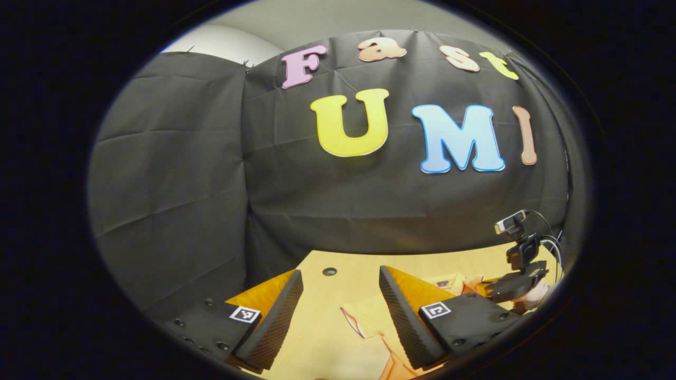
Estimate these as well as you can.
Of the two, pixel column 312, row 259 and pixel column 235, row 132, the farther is pixel column 235, row 132.
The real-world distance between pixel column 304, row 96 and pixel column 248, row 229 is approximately 96.0cm.
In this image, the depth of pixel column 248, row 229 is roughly 93.1cm.
